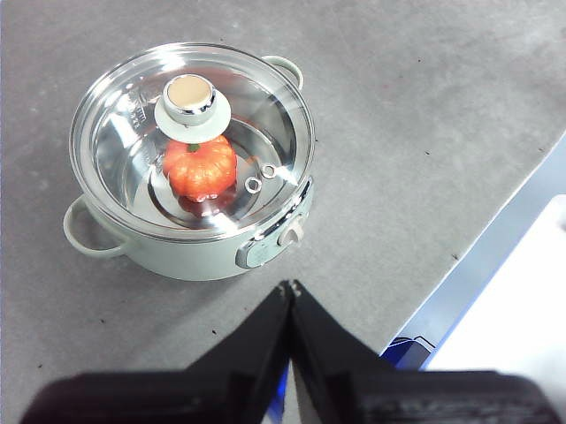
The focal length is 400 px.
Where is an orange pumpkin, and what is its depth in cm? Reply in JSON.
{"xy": [199, 171], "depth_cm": 41.6}
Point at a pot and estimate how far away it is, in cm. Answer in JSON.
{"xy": [217, 234], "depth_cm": 36.7}
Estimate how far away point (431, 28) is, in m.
0.717
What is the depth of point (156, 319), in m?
0.462
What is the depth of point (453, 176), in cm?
58.4
